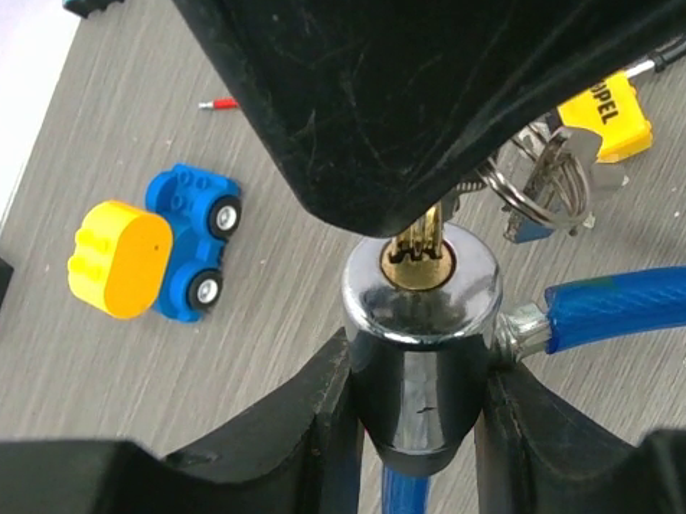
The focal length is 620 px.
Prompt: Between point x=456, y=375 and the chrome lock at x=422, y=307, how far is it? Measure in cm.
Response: 1.4 cm

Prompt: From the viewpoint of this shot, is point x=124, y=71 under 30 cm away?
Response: no

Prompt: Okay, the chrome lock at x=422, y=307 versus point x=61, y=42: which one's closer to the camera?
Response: the chrome lock at x=422, y=307

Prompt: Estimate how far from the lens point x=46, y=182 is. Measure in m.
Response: 0.532 m

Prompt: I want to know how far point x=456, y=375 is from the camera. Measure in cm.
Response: 9.9 cm

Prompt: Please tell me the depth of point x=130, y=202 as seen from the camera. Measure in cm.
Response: 47.5 cm

